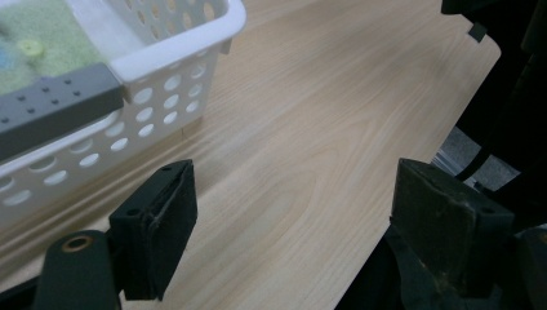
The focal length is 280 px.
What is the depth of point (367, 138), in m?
0.23
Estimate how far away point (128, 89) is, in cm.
9.4
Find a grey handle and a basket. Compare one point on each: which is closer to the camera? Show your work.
Grey handle: pixel (58, 107), depth ~ 7.8 cm
Basket: pixel (174, 49), depth ~ 9.9 cm
Comparison: 7.8 < 9.9
Closer: grey handle
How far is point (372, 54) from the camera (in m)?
0.28
